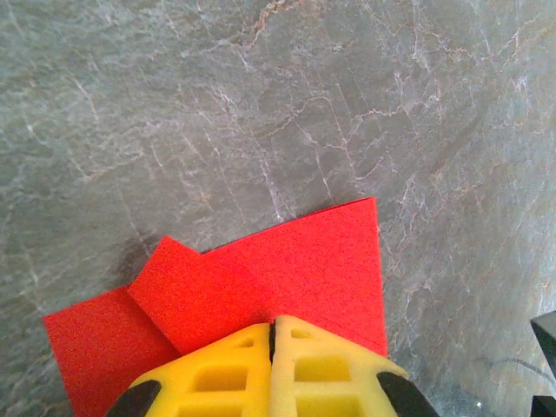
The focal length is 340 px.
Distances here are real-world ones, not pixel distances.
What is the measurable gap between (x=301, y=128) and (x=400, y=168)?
56 millimetres

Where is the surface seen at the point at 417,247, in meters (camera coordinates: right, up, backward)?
(0.062, -0.016, -0.147)

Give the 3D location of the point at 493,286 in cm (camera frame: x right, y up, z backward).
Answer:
(13.7, -4.8, -21.0)

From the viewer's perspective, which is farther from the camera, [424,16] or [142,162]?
[424,16]

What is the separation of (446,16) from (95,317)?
0.186 m

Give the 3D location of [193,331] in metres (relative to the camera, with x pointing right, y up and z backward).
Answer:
(-0.019, -0.028, -0.079)

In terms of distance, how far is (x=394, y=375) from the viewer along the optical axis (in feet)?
0.203

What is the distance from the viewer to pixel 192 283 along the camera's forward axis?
3.08 inches

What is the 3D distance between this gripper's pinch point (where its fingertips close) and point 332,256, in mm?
31

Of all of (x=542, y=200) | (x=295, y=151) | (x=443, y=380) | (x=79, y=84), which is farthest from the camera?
(x=542, y=200)

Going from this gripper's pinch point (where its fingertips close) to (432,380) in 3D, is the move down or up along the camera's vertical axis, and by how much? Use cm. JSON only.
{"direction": "down", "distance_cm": 4.6}

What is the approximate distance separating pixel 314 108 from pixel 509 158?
18.5 cm

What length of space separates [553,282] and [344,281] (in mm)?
309

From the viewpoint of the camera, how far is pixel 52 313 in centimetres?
6.2

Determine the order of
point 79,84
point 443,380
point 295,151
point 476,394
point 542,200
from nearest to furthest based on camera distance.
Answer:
1. point 79,84
2. point 295,151
3. point 443,380
4. point 476,394
5. point 542,200

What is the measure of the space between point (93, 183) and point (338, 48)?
8.6 centimetres

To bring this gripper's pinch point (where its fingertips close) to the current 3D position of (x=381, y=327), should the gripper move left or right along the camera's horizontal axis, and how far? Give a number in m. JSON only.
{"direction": "right", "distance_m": 0.040}

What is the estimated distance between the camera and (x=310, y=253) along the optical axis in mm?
104

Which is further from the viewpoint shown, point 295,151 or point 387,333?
point 387,333

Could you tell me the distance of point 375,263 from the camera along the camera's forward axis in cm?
12.5

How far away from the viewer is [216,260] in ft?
0.274

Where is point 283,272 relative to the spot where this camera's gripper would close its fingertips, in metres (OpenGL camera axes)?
(0.002, 0.017, -0.003)

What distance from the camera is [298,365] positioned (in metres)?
0.068

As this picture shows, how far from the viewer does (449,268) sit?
6.64 inches

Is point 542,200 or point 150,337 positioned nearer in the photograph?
point 150,337

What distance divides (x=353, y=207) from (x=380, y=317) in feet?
0.149

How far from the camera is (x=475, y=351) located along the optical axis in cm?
19.5
